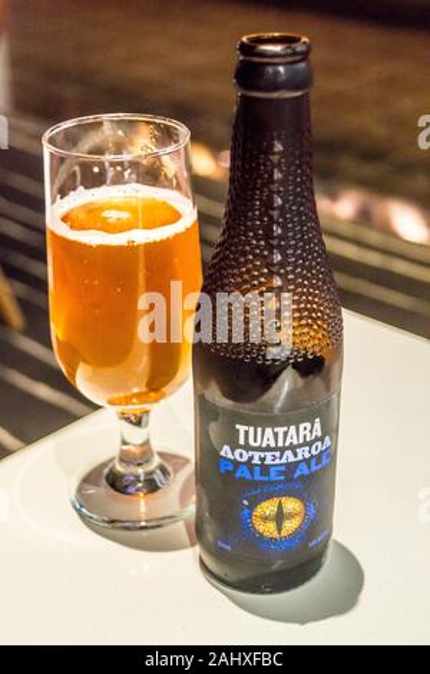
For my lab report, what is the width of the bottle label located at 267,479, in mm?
Around 57 millimeters, I'd say.
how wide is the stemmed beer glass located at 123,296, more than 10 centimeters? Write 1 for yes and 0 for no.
0
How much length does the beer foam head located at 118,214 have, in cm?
Roughly 6.3 centimeters at its longest.
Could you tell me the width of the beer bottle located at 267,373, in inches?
I'd say 2.2 inches.
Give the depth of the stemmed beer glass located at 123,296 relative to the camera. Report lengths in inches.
Its depth is about 24.5 inches.
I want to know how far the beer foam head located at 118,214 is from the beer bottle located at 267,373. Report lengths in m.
It comes to 0.104 meters.
